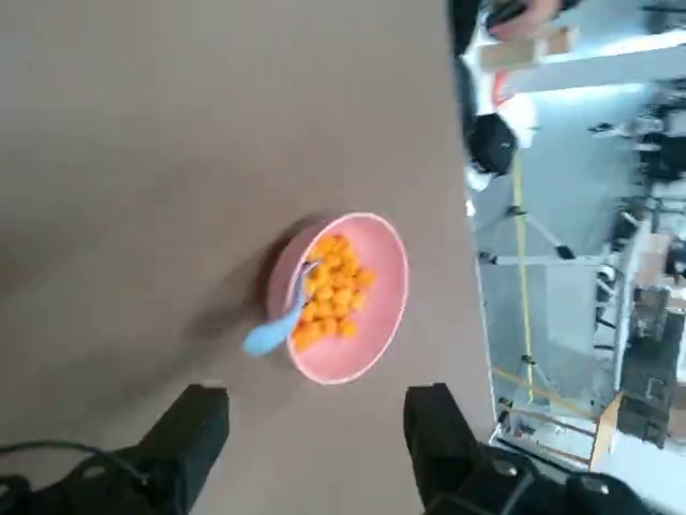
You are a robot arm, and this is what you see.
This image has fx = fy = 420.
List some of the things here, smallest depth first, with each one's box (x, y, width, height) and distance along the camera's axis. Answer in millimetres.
- orange food cube: [304, 277, 13, 20]; 335 mm
- orange food cube: [309, 266, 21, 22]; 339 mm
- orange food cube: [292, 326, 23, 26]; 341 mm
- orange food cube: [307, 245, 19, 17]; 342 mm
- orange food cube: [300, 303, 17, 20]; 345 mm
- pink bowl: [267, 212, 141, 173]; 346 mm
- orange food cube: [315, 234, 23, 19]; 347 mm
- orange food cube: [314, 285, 20, 16]; 348 mm
- orange food cube: [300, 321, 22, 19]; 351 mm
- orange food cube: [323, 253, 20, 17]; 352 mm
- orange food cube: [331, 235, 20, 17]; 353 mm
- orange food cube: [315, 300, 18, 19]; 355 mm
- orange food cube: [319, 317, 19, 20]; 359 mm
- orange food cube: [331, 271, 24, 19]; 360 mm
- orange food cube: [341, 249, 19, 18]; 361 mm
- orange food cube: [332, 288, 21, 18]; 361 mm
- orange food cube: [333, 304, 18, 15]; 365 mm
- orange food cube: [338, 319, 20, 18]; 366 mm
- orange food cube: [349, 291, 17, 19]; 375 mm
- orange food cube: [355, 268, 21, 21]; 376 mm

